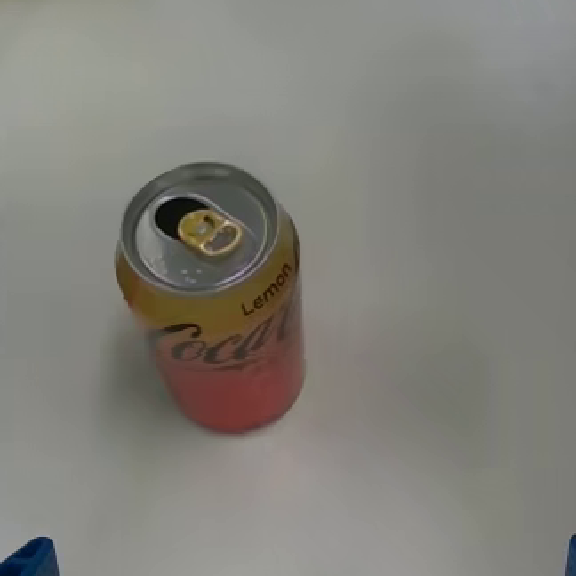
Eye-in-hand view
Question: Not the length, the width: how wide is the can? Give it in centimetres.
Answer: 6.1 cm.

